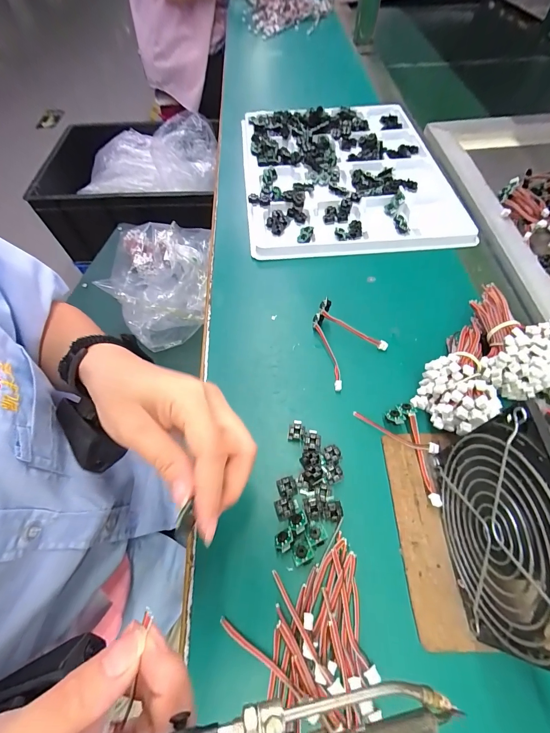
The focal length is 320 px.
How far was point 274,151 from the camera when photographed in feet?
1.590

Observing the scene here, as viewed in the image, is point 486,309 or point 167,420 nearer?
point 167,420

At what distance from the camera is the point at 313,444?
27.6 cm

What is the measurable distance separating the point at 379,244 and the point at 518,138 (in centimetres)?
39.7

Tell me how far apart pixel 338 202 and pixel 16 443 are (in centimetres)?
44.0

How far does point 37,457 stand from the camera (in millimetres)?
220

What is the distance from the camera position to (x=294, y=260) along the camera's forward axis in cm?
40.1

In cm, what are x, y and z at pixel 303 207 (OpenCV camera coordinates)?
(3.8, -21.3, 43.3)

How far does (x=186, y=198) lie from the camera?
88.2 cm

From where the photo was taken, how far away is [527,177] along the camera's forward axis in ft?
1.488

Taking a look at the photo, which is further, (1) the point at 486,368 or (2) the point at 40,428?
(1) the point at 486,368

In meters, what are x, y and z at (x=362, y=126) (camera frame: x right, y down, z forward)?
(0.146, -0.403, 0.544)

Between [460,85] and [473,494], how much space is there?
1.033 metres

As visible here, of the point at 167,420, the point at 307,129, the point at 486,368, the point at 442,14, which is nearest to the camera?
the point at 167,420

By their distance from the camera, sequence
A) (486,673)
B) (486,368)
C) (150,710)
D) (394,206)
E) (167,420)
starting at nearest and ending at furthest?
1. (150,710)
2. (167,420)
3. (486,673)
4. (486,368)
5. (394,206)

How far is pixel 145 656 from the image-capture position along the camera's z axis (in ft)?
0.418

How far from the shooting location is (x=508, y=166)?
585 millimetres

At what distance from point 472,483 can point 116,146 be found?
1.194 m

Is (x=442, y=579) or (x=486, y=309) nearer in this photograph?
(x=442, y=579)

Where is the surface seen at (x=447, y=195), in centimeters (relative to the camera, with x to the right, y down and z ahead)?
(24.8, -24.7, 46.6)

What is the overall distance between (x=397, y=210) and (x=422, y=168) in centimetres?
13.4

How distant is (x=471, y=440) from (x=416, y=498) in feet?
0.245

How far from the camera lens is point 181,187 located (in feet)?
2.876
